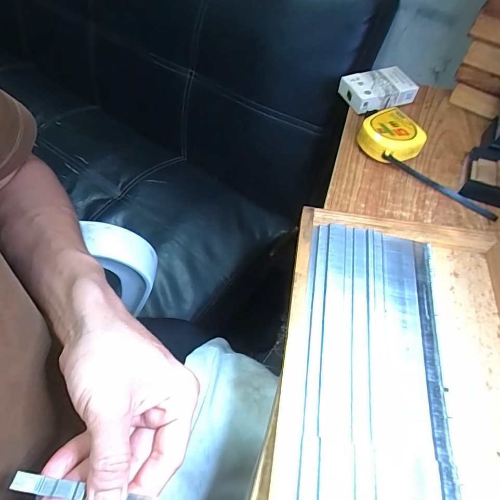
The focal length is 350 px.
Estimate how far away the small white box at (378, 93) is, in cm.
47.7
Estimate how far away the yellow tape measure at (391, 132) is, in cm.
41.8
